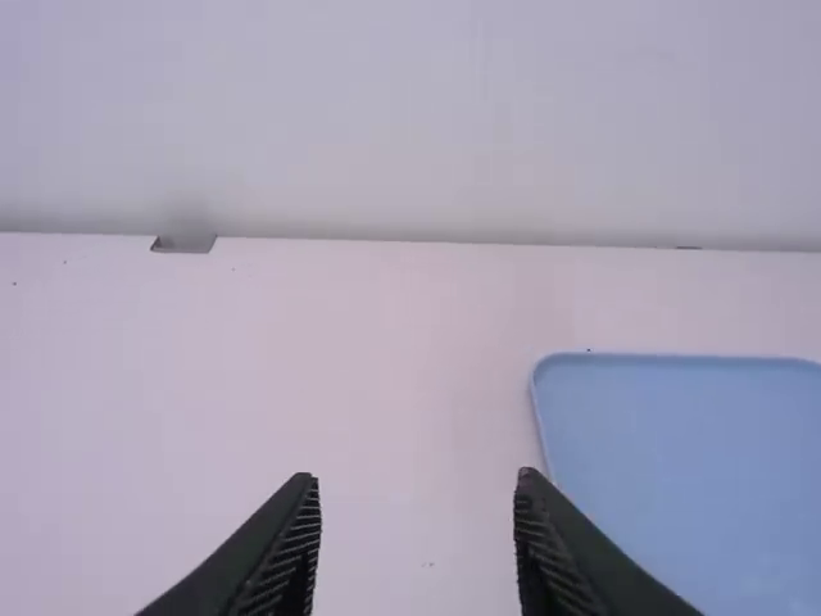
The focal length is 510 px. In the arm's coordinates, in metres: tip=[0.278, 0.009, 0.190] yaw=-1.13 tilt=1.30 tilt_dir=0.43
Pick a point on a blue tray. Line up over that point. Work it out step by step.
Blue tray: pixel (688, 454)
Where the gripper would land: below the image
Offset right in the image ≈ 0.209 m
Offset up in the image ≈ 0.161 m
Image right, in the arm's axes = (cos(yaw), sin(yaw)) = (cos(-1.13), sin(-1.13)) = (0.427, -0.904)
Image up, in the arm's axes = (-sin(yaw), cos(yaw)) = (0.904, 0.427)
Move = offset right × image right + offset up × image up = 0.209 × (0.427, -0.904) + 0.161 × (0.904, 0.427) = (0.235, -0.120) m
Goal = tip + move = (0.278, 0.009) + (0.235, -0.120) = (0.513, -0.111) m
Length of the move = √(0.235² + (-0.120)²) = 0.264 m
Already lined up (within 0.02 m)? 0.264 ≥ 0.02, so no
